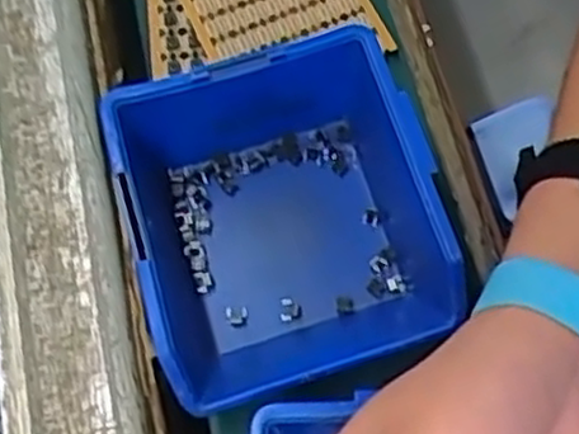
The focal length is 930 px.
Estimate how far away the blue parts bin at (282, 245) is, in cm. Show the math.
Opposite edges: (225, 59), (324, 376)
Physical size ≈ 14.1 cm
Size in pixels = √((324 − 225)² + (376 − 59)²) = 332 px
Distance from the camera = focal length × physical size / size in pixels = 930 × 14.1 / 332 = 39.5 cm
